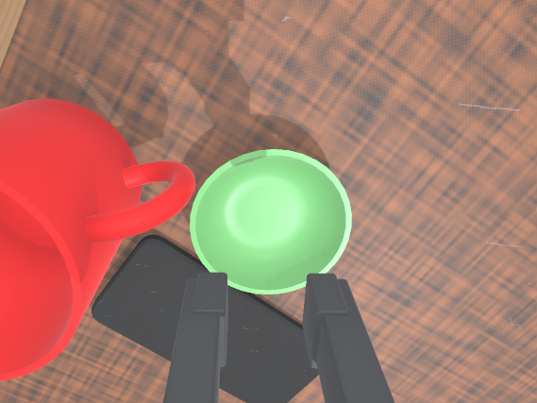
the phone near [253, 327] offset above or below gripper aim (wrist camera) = Down 3.2 in.
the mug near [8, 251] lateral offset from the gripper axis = Left 5.3 in.
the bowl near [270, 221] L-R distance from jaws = Right 0.3 in.
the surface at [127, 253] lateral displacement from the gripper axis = Left 3.0 in.
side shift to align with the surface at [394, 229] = Right 3.2 in.
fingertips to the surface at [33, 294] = 4.7 in.
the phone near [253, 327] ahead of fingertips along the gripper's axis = 2.9 in.
